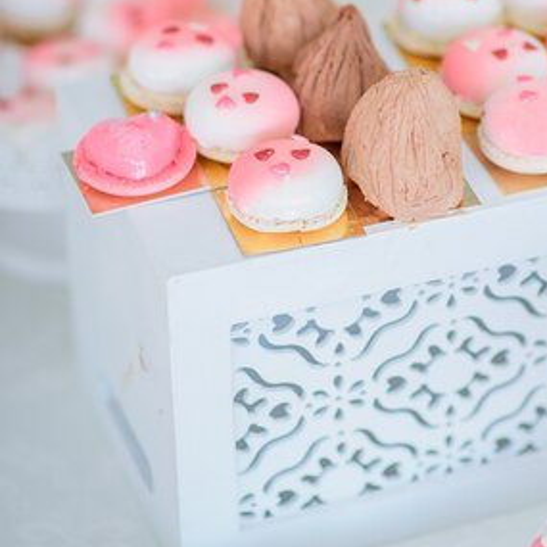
the pink frosted truffle near (135,156) actual length: 4 cm
width of the brown truffle near (405,146) in scene: 4 cm
measured depth of the pink frosted truffle near (135,156): 111 cm
distance from camera to the white decorative box: 112 cm
camera-to-brown truffle near (405,146) distance: 108 cm
